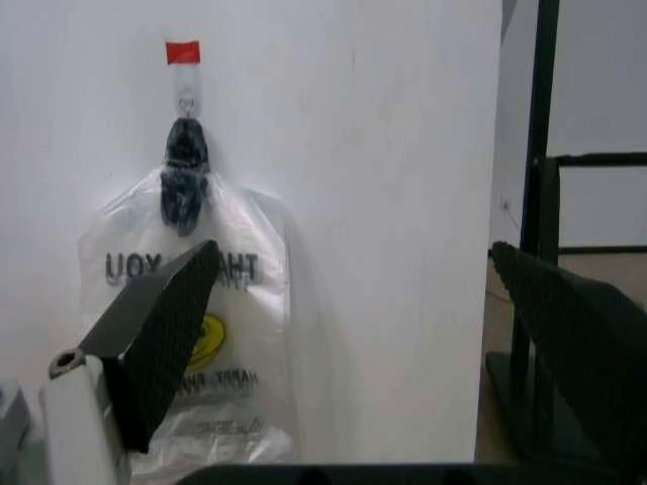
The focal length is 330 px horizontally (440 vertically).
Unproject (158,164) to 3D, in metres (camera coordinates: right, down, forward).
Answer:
(-0.258, -0.097, 0.516)

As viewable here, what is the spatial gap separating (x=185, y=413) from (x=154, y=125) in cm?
34.5

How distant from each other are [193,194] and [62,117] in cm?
22.6

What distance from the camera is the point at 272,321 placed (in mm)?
499

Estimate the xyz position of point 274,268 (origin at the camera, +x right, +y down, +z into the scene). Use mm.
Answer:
(-70, 26, 498)

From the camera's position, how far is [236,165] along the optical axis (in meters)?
0.525

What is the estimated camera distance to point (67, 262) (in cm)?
52.2

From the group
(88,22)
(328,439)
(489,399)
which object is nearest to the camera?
(88,22)

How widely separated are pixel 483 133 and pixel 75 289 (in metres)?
0.709

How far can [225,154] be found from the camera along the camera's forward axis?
522mm

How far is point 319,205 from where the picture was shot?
546 millimetres

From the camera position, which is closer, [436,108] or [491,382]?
[436,108]

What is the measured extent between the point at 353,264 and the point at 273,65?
0.275m

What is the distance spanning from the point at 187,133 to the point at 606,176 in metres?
2.263

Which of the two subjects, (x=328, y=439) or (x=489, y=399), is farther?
(x=489, y=399)

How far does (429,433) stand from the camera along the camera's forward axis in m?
0.616

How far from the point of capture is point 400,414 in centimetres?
60.5

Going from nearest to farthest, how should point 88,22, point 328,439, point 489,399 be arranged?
point 88,22 < point 328,439 < point 489,399

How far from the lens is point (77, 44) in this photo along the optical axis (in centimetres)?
48.6

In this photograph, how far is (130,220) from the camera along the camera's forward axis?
0.491 meters

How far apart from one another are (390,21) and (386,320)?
0.374 m

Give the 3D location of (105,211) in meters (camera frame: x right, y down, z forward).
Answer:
(-0.327, -0.039, 0.492)

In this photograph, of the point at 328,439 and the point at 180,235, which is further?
the point at 328,439
